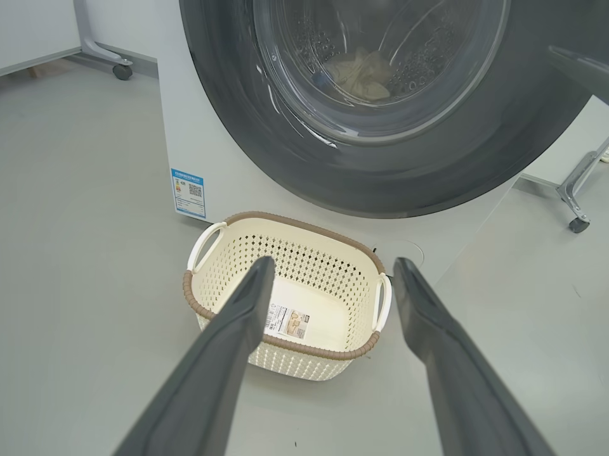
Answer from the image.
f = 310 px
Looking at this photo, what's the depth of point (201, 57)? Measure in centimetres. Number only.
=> 42.7
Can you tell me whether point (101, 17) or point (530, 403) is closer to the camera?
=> point (530, 403)
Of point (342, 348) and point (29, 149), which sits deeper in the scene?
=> point (29, 149)
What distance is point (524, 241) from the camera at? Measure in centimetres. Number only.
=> 92.1
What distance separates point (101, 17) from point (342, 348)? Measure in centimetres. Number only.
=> 138.2
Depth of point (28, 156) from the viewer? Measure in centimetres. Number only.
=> 80.0
